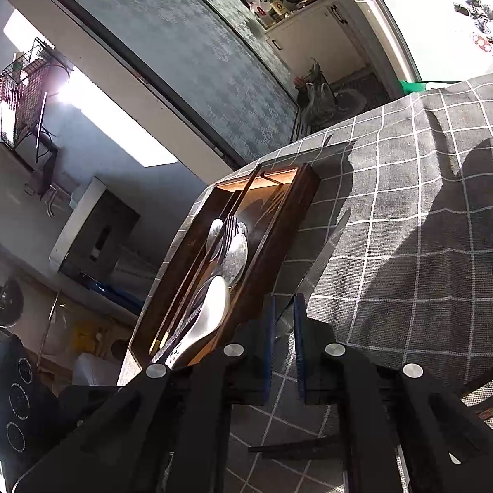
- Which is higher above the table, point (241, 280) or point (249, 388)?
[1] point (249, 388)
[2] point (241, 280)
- 1
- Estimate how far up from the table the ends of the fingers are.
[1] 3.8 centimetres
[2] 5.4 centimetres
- 2
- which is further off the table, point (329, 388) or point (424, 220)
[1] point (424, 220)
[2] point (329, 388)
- 2
